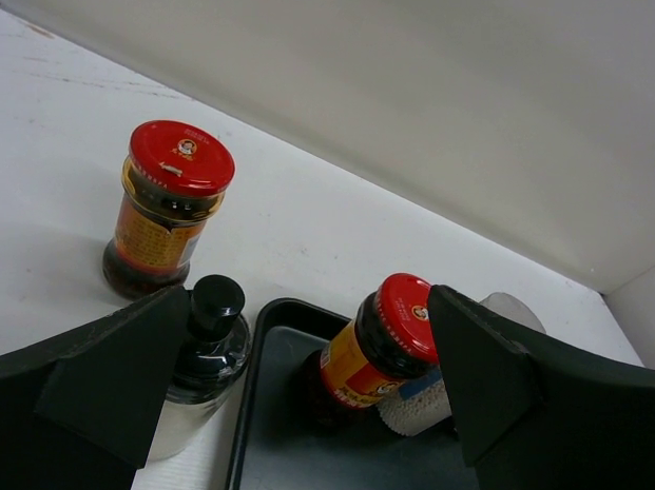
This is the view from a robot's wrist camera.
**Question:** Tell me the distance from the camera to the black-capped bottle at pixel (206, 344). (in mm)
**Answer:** 197 mm

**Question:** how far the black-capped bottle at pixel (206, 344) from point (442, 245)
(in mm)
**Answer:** 503 mm

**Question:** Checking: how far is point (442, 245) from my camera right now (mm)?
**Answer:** 639 mm

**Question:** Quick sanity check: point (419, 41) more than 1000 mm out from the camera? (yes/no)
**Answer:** No

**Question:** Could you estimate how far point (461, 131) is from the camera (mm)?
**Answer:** 624 mm

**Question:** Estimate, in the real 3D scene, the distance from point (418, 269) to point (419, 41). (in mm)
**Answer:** 298 mm

